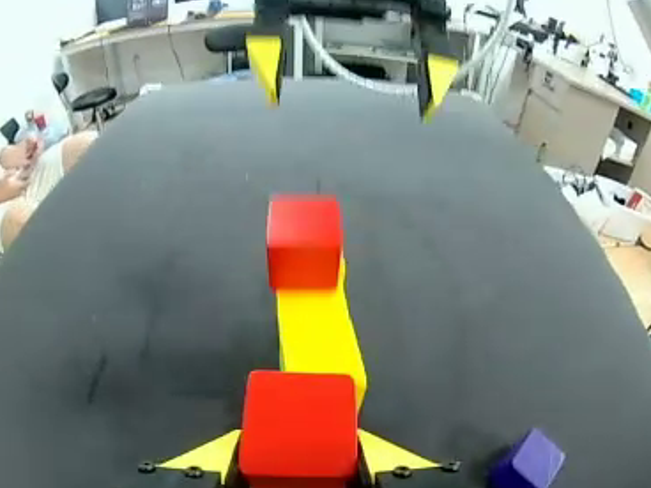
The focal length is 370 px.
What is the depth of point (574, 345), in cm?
24.8
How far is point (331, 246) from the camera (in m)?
0.146
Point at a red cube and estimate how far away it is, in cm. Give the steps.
Location: (301, 414)
Edge pixels: (242, 428), (357, 436)
Size in pixels = sqrt((357 - 242)^2 + (436 - 428)^2) = 115 px
True size: about 3.1 cm
Depth = focal length * true size / size in pixels = 370 * 3.1 / 115 = 10.0 cm
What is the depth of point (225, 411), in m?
0.222
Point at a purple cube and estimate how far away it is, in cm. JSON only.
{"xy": [529, 467], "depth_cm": 16.2}
